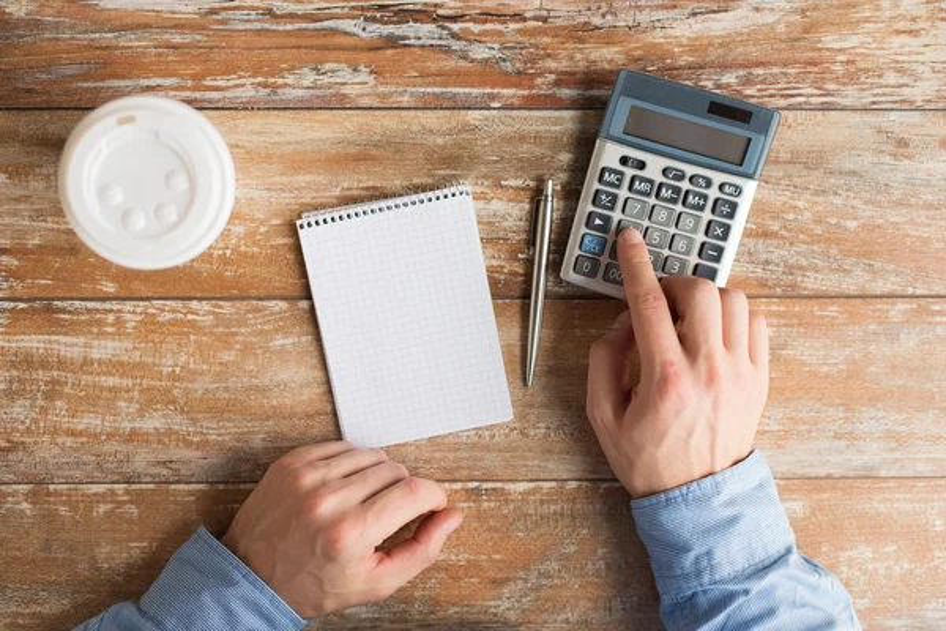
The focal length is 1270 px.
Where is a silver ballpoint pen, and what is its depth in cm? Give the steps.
Pixel: (538, 278)
Edge pixels: (528, 387), (547, 180)
Span in the image = √((547 - 528)² + (387 - 180)²) = 208 px
True span ≈ 12.3 cm
Depth = focal length · true span / span in the image = 1270 · 12.3 / 208 = 75.1 cm
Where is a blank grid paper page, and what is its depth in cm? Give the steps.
Pixel: (407, 319)
Edge pixels: (379, 202), (432, 433)
Span in the image = √((432 - 379)² + (433 - 202)²) = 237 px
True span ≈ 14.3 cm
Depth = focal length · true span / span in the image = 1270 · 14.3 / 237 = 76.6 cm
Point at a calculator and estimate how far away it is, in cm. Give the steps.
Pixel: (667, 182)
Edge pixels: (590, 287), (729, 98)
Span in the image = √((729 - 590)² + (287 - 98)²) = 235 px
True span ≈ 13.8 cm
Depth = focal length · true span / span in the image = 1270 · 13.8 / 235 = 74.6 cm
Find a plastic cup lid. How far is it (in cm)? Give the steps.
Pixel: (147, 182)
Edge pixels: (70, 139), (224, 224)
Span in the image = √((224 - 70)² + (224 - 139)²) = 176 px
True span ≈ 9.7 cm
Depth = focal length · true span / span in the image = 1270 · 9.7 / 176 = 70.0 cm
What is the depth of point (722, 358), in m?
0.728
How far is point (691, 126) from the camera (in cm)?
74.6
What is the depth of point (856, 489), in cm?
78.3
